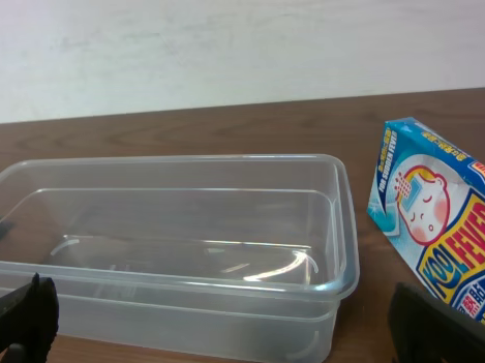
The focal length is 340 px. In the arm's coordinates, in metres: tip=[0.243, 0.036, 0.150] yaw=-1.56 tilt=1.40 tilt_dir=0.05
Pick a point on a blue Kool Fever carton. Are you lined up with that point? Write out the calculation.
Blue Kool Fever carton: at (468, 243)
Where the gripper would land if lowered straight down: below the picture
Offset right in the picture ≈ 0.144 m
Offset up in the picture ≈ 0.101 m
Picture right, in the arm's axes = (cos(yaw), sin(yaw)) = (cos(-1.56), sin(-1.56)) = (0.011, -1.000)
Picture up, in the arm's axes = (-sin(yaw), cos(yaw)) = (1.000, 0.011)
Move = offset right * picture right + offset up * picture up = 0.144 * (0.011, -1.000) + 0.101 * (1.000, 0.011) = (0.103, -0.143) m
Goal = tip + move = (0.243, 0.036) + (0.103, -0.143) = (0.346, -0.107) m
Length of the move = sqrt(0.103^2 + (-0.143)^2) = 0.176 m
Lined up (within 0.02 m)? 0.176 >= 0.02, so no
